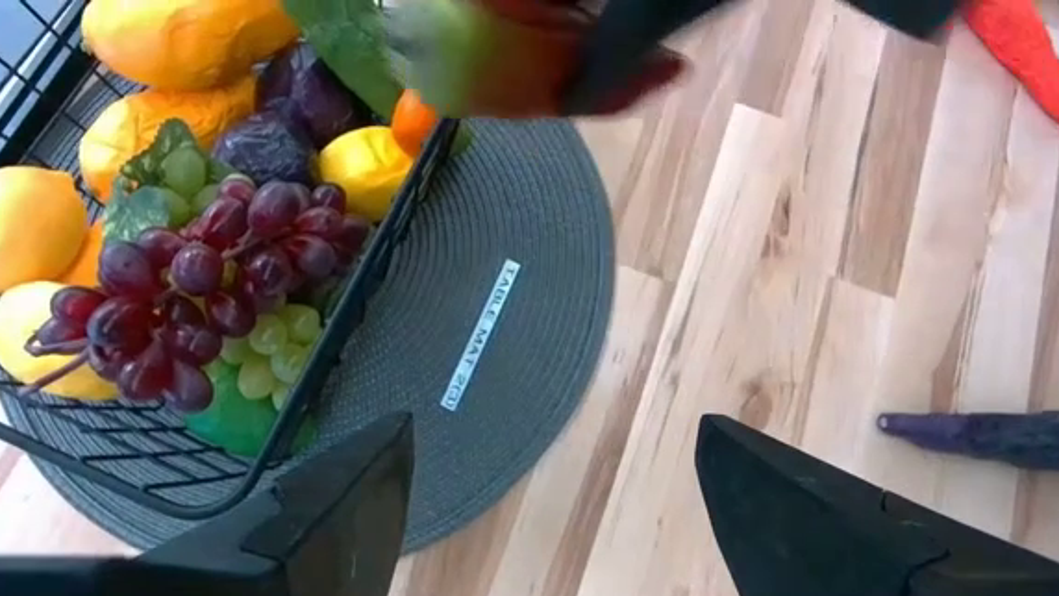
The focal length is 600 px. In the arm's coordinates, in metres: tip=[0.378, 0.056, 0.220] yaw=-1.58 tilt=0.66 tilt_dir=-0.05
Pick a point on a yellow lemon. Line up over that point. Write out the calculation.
Yellow lemon: at (10, 230)
Spot straight below the gripper: (521, 503)
Error right in the image ≈ -0.235 m
Error up in the image ≈ 0.115 m
Image right, in the arm's axes = (cos(yaw), sin(yaw)) = (cos(-1.58), sin(-1.58)) = (-0.009, -1.000)
Image up, in the arm's axes = (-sin(yaw), cos(yaw)) = (1.000, -0.009)
Move = error right * image right + error up * image up = -0.235 * (-0.009, -1.000) + 0.115 * (1.000, -0.009) = (0.117, 0.234) m
Target = tip + move = (0.378, 0.056) + (0.117, 0.234) = (0.495, 0.290) m
Length of the move = sqrt(0.117^2 + 0.234^2) = 0.262 m
Already lined up (within 0.02 m)? 0.262 >= 0.02, so no
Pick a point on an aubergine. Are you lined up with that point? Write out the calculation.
Aubergine: at (1046, 441)
Spot straight below the gripper: (521, 503)
Error right in the image ≈ 0.285 m
Error up in the image ≈ 0.031 m
Image right, in the arm's axes = (cos(yaw), sin(yaw)) = (cos(-1.58), sin(-1.58)) = (-0.009, -1.000)
Image up, in the arm's axes = (-sin(yaw), cos(yaw)) = (1.000, -0.009)
Move = error right * image right + error up * image up = 0.285 * (-0.009, -1.000) + 0.031 * (1.000, -0.009) = (0.028, -0.285) m
Target = tip + move = (0.378, 0.056) + (0.028, -0.285) = (0.406, -0.229) m
Length of the move = sqrt(0.028^2 + (-0.285)^2) = 0.286 m
Lined up (within 0.02 m)? 0.286 >= 0.02, so no
